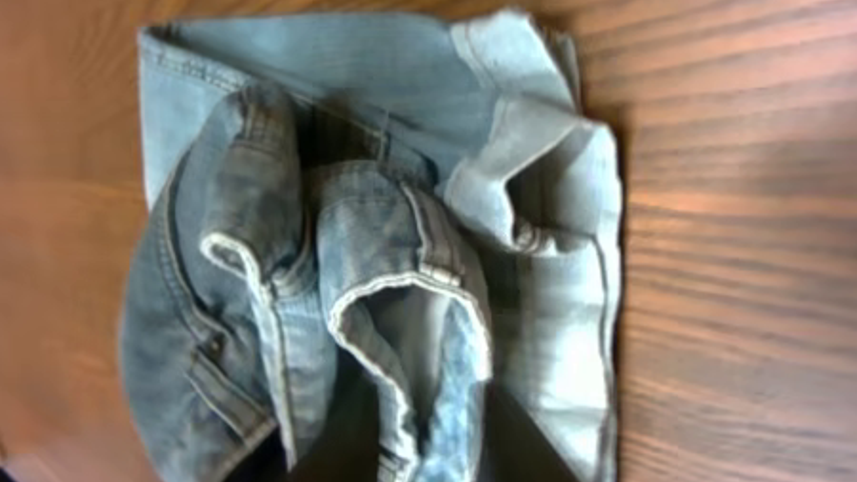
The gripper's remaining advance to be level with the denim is 11 cm.
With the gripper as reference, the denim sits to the left.
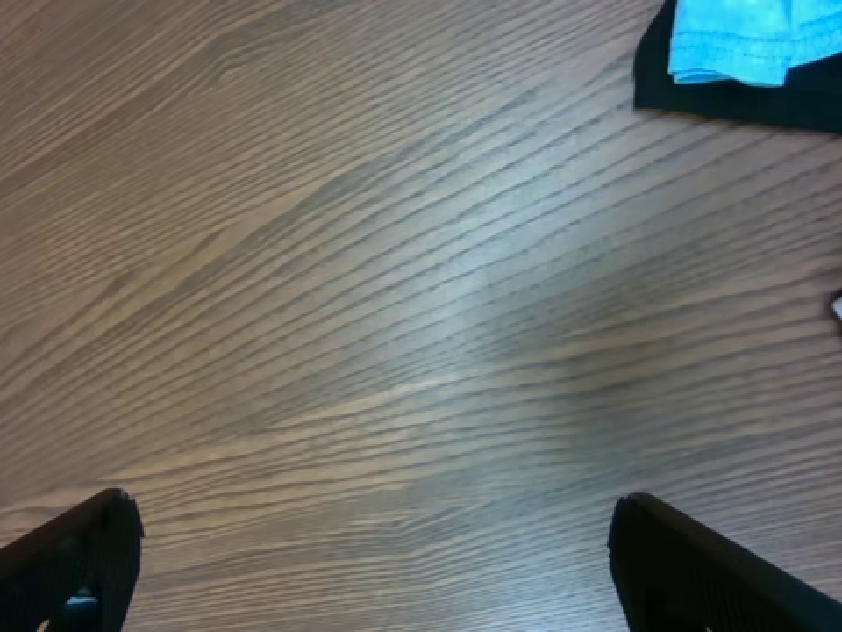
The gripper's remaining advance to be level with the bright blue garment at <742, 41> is 18 cm.
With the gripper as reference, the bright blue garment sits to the right.
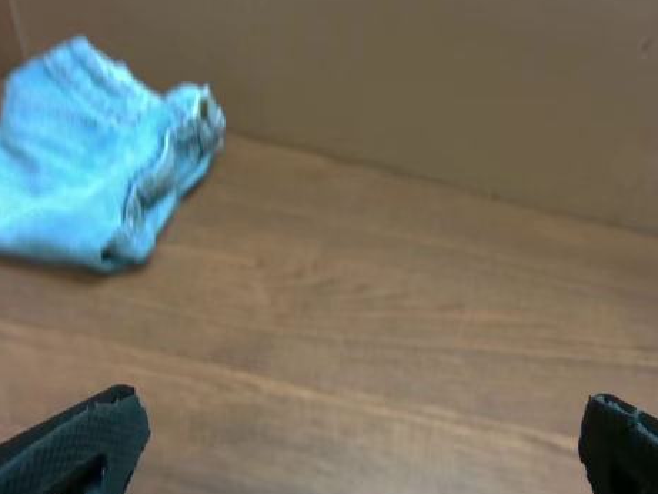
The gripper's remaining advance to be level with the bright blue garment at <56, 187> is 28 cm.
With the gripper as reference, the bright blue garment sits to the left.
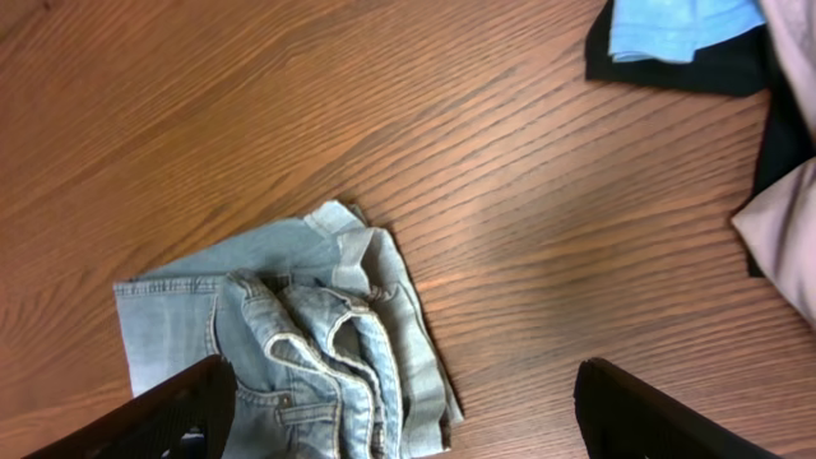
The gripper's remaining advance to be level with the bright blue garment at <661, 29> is 18 cm.
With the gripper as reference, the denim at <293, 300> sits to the left.
